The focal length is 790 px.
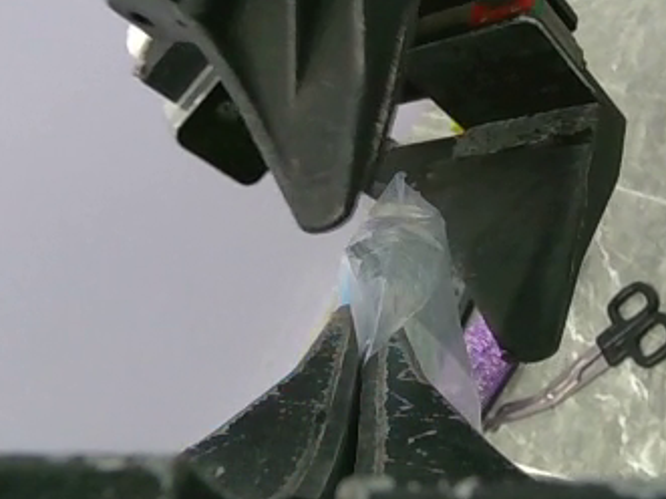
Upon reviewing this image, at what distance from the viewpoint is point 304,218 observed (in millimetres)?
148

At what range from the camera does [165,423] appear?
719mm

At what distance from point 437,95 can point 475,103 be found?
0.47 inches

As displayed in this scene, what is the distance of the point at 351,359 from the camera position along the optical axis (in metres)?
0.117

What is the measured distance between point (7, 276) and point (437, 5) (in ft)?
1.739

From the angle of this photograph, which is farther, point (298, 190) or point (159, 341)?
point (159, 341)

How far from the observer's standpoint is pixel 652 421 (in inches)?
16.87

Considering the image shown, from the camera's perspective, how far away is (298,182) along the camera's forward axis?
153mm

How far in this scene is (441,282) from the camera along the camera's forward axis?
169 mm

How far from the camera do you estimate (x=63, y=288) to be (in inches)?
26.61

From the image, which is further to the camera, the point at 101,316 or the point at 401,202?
the point at 101,316

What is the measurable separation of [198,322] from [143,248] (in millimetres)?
84

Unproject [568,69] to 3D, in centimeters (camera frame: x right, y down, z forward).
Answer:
(6.5, -5.0, 21.1)

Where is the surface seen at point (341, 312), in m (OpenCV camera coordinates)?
(0.002, 0.011, 0.143)

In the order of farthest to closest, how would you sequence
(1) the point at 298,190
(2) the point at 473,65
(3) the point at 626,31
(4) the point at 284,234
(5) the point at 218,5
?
1. (4) the point at 284,234
2. (3) the point at 626,31
3. (2) the point at 473,65
4. (5) the point at 218,5
5. (1) the point at 298,190

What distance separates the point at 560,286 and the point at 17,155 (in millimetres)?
561

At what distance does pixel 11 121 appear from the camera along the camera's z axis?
655 millimetres

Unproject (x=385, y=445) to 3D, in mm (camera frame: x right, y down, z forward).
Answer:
(6, 21, 85)

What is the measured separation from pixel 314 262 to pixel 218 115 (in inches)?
20.06

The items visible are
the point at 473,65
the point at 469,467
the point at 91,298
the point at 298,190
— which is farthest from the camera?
the point at 91,298

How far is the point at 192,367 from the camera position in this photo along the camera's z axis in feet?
2.403

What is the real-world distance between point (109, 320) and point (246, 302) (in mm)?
127

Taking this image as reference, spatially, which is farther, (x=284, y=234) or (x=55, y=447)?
(x=284, y=234)
